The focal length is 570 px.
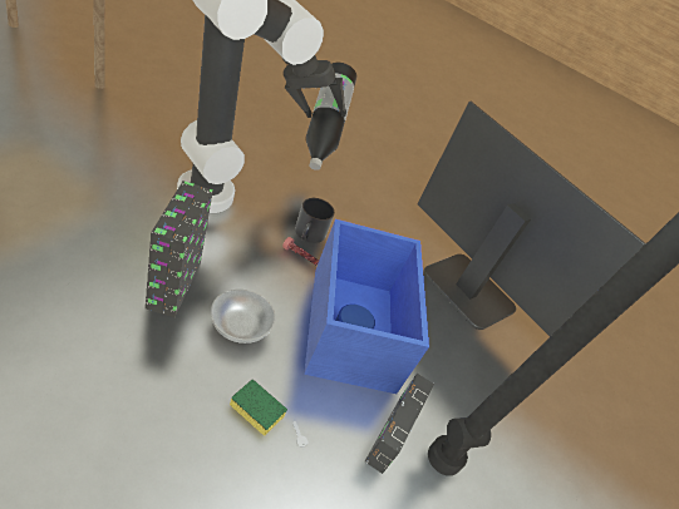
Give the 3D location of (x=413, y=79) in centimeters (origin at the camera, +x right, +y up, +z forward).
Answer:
(29.3, 69.2, 228.0)

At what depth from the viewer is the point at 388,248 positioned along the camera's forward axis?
1292mm

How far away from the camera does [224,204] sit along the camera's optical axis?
140.0 centimetres

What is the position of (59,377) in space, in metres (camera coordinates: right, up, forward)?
(-0.496, -0.219, 0.991)

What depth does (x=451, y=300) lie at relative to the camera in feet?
4.66

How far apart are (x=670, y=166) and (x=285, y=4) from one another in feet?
6.29

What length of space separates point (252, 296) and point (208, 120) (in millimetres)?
396

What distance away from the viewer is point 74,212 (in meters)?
1.27

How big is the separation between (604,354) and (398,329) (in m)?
0.59

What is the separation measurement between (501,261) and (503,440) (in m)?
0.42

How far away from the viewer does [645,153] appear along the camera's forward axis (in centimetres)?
242.4

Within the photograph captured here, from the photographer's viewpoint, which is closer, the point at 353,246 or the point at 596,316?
the point at 596,316

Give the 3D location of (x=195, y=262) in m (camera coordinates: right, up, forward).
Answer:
(-0.304, -0.017, 1.191)

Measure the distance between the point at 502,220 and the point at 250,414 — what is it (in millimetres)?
708

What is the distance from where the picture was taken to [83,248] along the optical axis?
120.9cm

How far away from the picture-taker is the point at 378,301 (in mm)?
1351

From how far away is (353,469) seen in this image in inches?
40.64

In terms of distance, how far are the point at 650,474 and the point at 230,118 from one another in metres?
1.20

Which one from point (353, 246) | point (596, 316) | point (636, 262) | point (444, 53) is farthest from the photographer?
point (444, 53)

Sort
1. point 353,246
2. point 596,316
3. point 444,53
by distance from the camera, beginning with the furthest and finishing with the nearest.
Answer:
point 444,53
point 353,246
point 596,316

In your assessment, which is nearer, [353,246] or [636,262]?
[636,262]

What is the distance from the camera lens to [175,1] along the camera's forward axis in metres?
2.16
